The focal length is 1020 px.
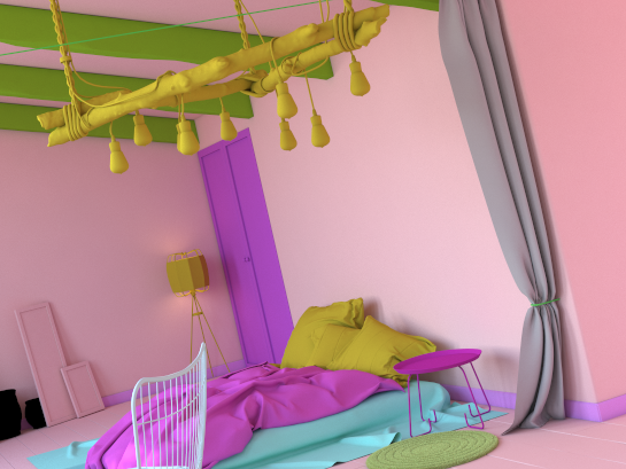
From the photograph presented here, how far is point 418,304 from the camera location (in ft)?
26.1

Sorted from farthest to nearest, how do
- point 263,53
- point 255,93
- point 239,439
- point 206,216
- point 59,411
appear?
point 206,216, point 59,411, point 239,439, point 255,93, point 263,53

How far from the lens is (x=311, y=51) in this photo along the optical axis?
534 centimetres

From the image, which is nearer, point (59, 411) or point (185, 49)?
point (185, 49)

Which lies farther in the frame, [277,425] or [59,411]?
[59,411]

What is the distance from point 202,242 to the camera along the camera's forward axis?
11.7 m

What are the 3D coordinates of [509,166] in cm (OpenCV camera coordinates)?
(118, -41, 629)

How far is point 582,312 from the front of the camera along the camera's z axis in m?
6.34

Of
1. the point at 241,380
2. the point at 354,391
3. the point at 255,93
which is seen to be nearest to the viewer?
the point at 255,93

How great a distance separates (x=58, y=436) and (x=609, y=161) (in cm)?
596

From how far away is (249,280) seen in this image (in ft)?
36.4

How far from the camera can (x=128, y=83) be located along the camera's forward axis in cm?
953

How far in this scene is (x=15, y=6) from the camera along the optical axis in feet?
24.1

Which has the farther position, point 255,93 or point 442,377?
point 442,377

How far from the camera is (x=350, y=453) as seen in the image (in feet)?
22.2

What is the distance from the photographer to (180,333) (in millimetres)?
11504

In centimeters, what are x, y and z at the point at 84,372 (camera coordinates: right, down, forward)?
(-248, 150, 1092)

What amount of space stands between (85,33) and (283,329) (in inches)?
165

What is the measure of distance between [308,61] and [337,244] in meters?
3.76

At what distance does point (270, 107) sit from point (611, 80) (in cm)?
383

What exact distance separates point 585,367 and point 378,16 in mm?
2660

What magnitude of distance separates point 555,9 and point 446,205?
158 cm

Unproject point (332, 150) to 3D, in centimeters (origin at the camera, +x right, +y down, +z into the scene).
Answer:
(16, -71, 870)
